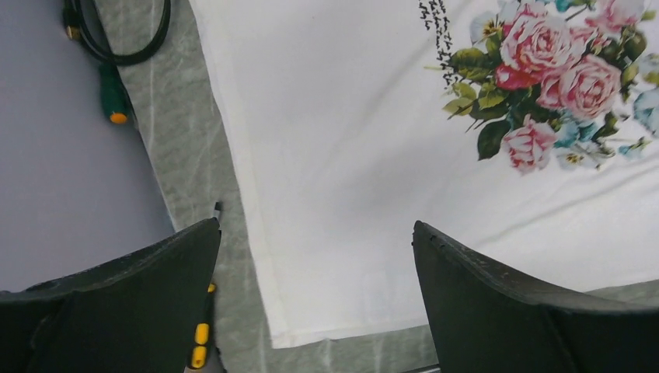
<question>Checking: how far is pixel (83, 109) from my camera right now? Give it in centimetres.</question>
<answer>36.6 centimeters</answer>
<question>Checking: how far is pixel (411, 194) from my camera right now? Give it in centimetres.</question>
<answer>35.7 centimeters</answer>
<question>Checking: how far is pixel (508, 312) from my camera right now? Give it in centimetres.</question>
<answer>6.9 centimeters</answer>
